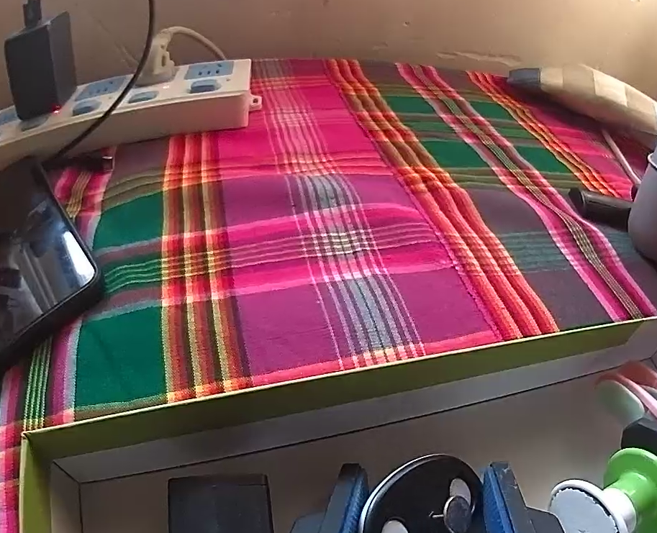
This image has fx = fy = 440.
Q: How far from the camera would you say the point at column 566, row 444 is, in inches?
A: Approximately 5.1 inches.
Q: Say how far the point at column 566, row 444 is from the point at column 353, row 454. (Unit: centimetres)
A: Approximately 7.7 centimetres.
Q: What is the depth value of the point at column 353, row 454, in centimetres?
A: Approximately 12.6 centimetres.
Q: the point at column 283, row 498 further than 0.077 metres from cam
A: Yes.
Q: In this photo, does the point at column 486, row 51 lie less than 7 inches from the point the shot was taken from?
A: No.
